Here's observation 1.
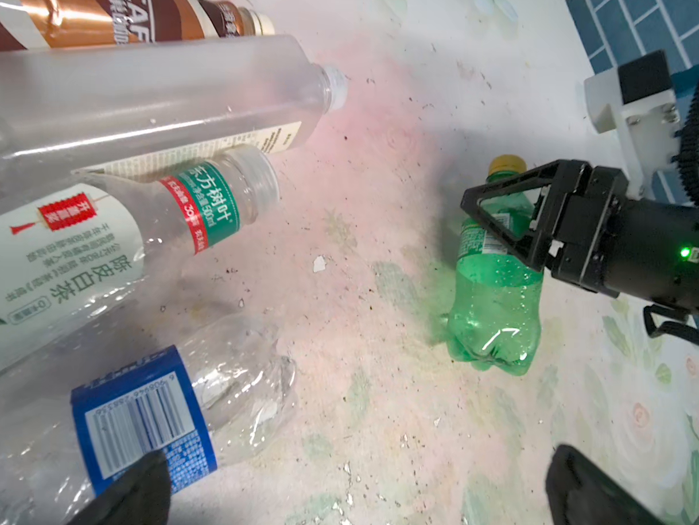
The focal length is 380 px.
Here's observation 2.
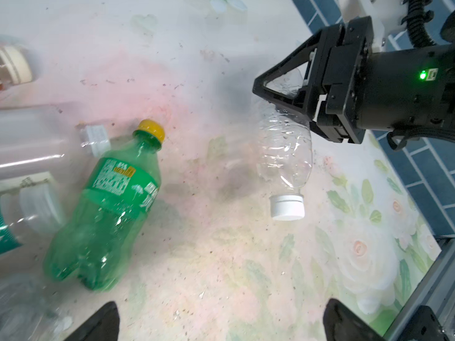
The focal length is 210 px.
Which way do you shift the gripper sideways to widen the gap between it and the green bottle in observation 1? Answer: Left
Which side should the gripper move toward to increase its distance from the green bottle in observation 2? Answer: Right
